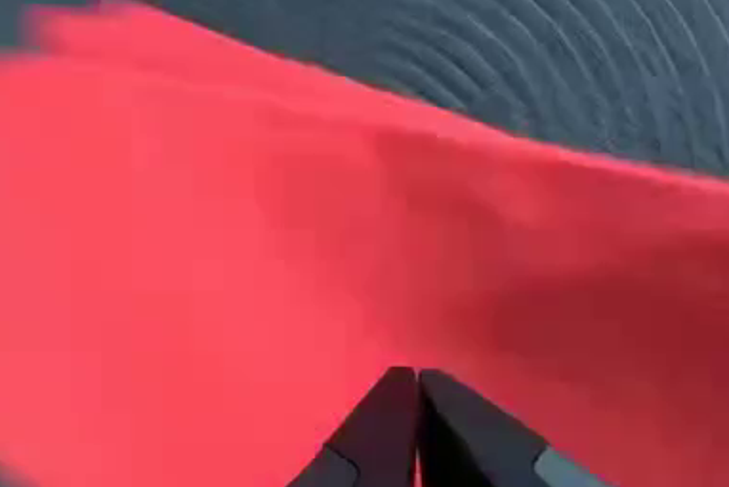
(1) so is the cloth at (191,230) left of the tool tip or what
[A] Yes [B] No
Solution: [A]
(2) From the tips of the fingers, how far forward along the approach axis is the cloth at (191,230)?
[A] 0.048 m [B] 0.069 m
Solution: [B]
